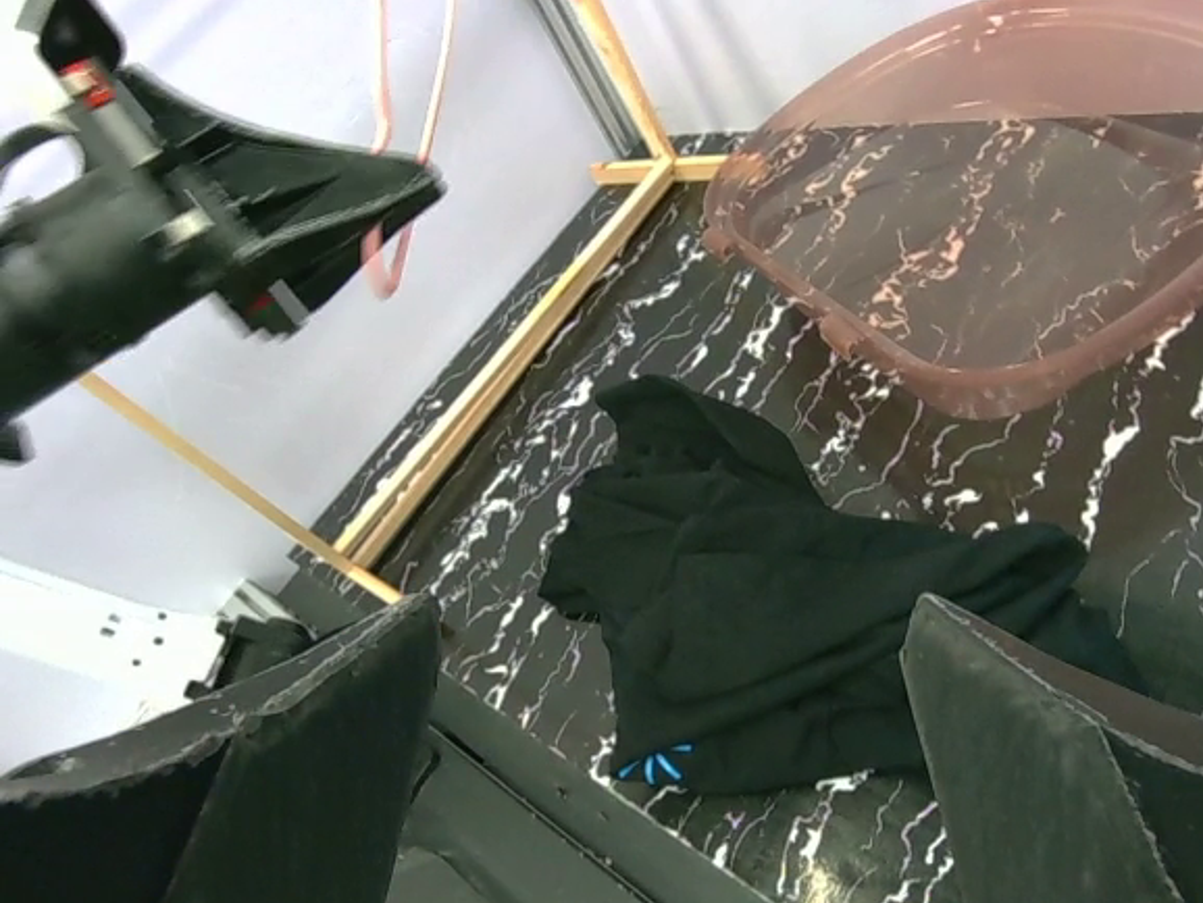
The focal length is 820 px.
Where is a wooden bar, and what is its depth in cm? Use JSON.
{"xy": [404, 492], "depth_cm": 81.5}
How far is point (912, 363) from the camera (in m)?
0.507
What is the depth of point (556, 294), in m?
0.890
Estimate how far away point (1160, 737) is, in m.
0.081
